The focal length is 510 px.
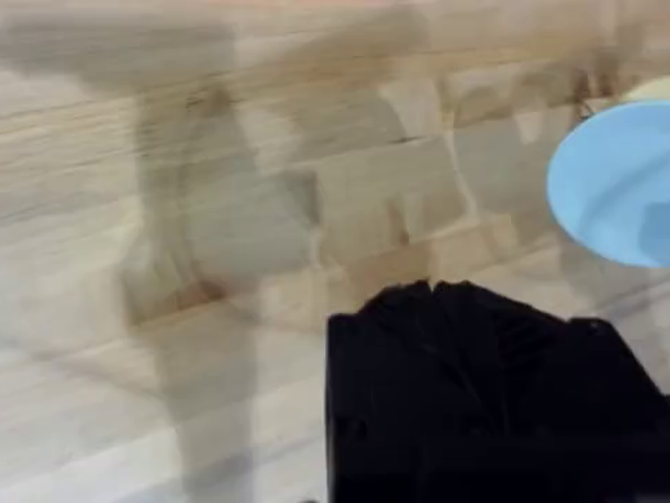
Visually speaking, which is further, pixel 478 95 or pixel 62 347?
pixel 478 95

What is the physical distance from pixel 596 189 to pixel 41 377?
395 millimetres

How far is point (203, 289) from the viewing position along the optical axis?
0.38 meters

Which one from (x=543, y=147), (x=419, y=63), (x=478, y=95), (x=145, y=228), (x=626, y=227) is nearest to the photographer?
(x=626, y=227)

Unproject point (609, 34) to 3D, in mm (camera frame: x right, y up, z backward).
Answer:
(258, 204, -491)

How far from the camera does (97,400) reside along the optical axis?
36.9 centimetres

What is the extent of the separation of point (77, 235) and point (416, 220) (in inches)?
10.63

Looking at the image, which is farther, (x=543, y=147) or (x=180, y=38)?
(x=543, y=147)

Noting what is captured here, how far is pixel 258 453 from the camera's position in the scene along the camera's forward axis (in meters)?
0.43

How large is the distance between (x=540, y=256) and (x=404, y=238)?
16.3 cm

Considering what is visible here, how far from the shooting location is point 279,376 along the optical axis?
0.43 metres

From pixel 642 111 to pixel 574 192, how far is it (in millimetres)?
64

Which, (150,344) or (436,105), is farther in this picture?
(436,105)

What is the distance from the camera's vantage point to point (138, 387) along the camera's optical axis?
38.0 cm

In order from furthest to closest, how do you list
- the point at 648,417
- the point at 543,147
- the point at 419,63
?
the point at 543,147 > the point at 419,63 > the point at 648,417

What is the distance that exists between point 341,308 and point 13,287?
24.5 centimetres

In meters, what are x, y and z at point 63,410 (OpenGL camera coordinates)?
(-0.197, -0.115, -0.360)

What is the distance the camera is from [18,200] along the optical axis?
32.1cm

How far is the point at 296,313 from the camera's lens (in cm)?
42.1

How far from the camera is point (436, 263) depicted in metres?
0.47

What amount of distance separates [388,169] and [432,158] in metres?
0.04

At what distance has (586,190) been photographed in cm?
33.4

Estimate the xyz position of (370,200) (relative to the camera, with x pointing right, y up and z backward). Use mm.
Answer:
(29, 42, -426)
